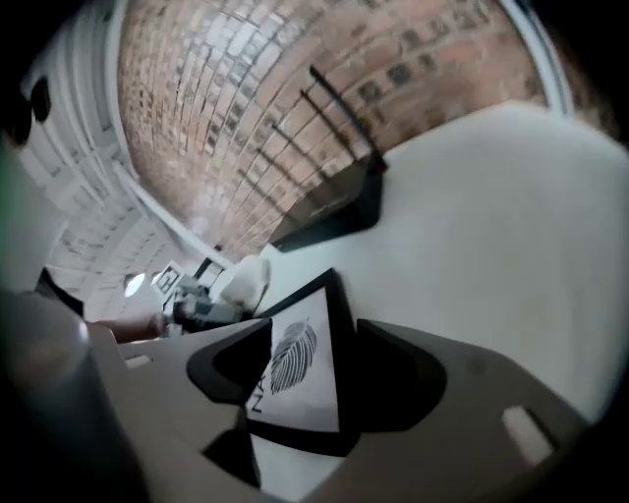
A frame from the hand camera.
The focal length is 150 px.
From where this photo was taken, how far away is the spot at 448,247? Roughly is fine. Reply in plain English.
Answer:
In camera coordinates, the spot at 448,247 has a depth of 0.10 m.
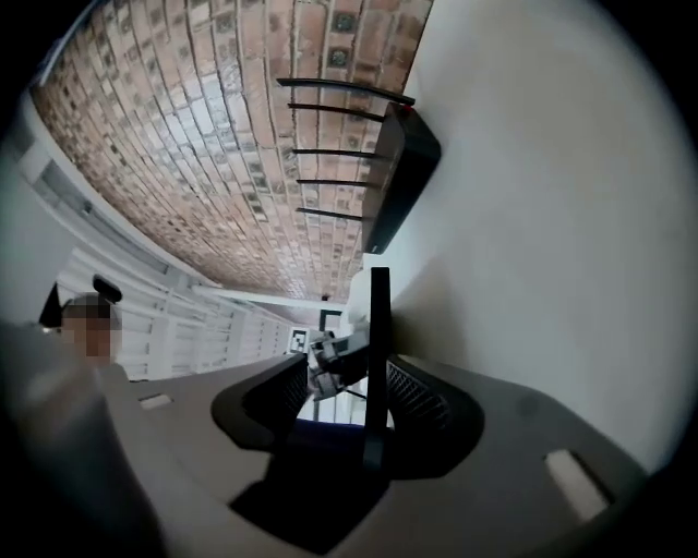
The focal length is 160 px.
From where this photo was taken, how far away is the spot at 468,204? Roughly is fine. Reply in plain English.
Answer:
In camera coordinates, the spot at 468,204 has a depth of 0.11 m.
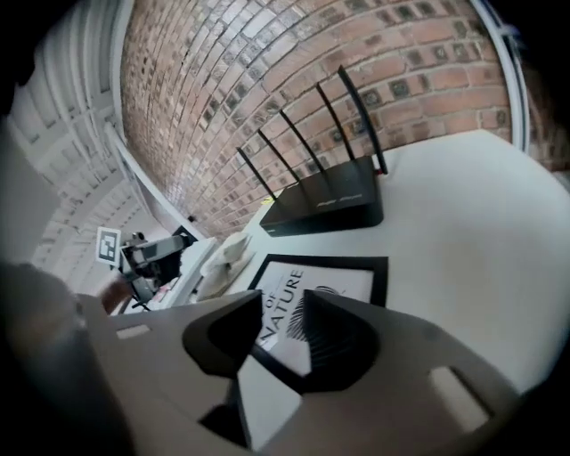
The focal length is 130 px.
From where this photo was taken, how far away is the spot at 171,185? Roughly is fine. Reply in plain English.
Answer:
In camera coordinates, the spot at 171,185 has a depth of 1.15 m.
